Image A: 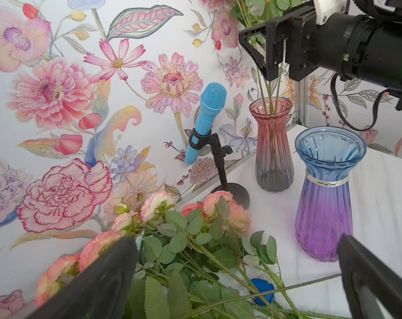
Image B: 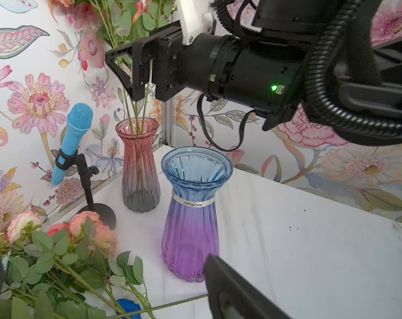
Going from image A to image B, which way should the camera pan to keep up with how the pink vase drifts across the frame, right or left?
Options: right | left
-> left
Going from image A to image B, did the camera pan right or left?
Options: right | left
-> right
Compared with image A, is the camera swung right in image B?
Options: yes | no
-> yes
